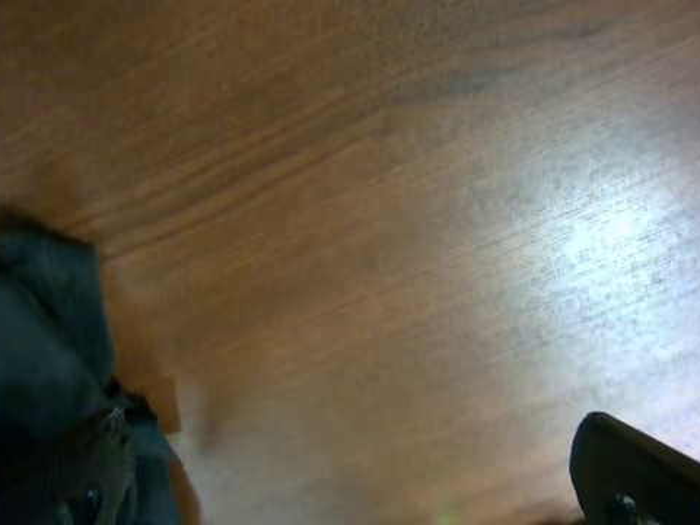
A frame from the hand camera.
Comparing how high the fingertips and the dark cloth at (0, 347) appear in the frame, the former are lower.
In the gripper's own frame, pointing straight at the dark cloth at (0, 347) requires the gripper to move down.
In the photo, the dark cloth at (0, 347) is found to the left of the gripper.
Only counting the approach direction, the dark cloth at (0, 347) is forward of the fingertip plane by 12.3cm.
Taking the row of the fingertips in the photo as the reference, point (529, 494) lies below it.
